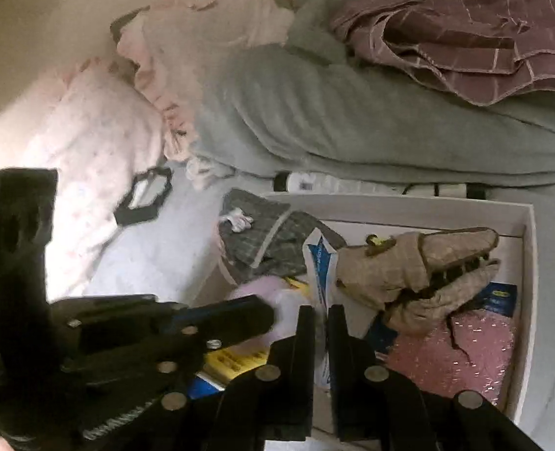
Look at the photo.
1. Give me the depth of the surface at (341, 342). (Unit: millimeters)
93 millimeters
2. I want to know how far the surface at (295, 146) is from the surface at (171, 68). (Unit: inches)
20.6 inches
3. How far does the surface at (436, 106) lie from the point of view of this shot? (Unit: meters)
0.231 meters
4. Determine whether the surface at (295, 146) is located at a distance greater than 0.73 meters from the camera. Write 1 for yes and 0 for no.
0
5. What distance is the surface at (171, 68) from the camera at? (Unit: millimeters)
656 millimeters
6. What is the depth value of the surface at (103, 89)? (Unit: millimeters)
600 millimeters
